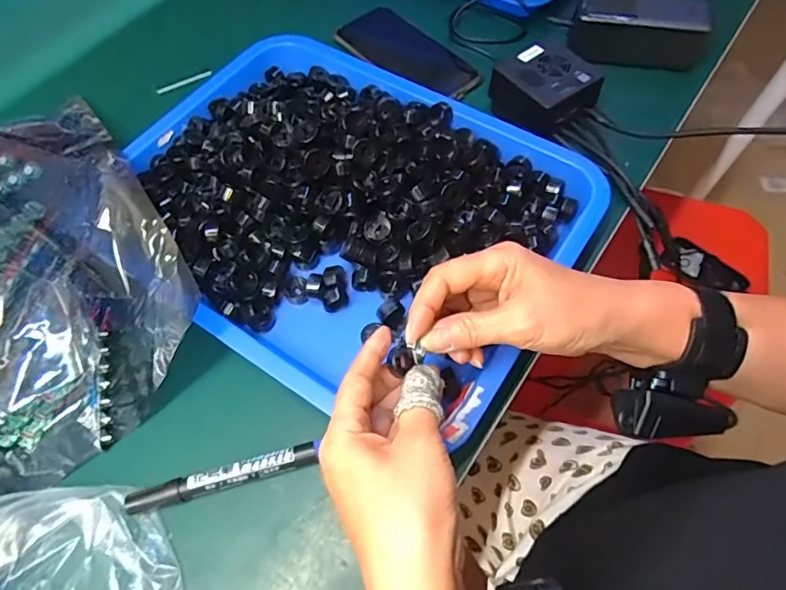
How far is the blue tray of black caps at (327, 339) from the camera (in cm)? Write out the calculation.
Edges: (134, 139), (512, 369)
True span ≈ 37.4 cm
Span in pixels = sqrt((512 - 134)^2 + (369 - 139)^2) = 442 px
Focal length ≈ 520 px
Depth = focal length * true span / span in pixels = 520 * 37.4 / 442 = 44.0 cm
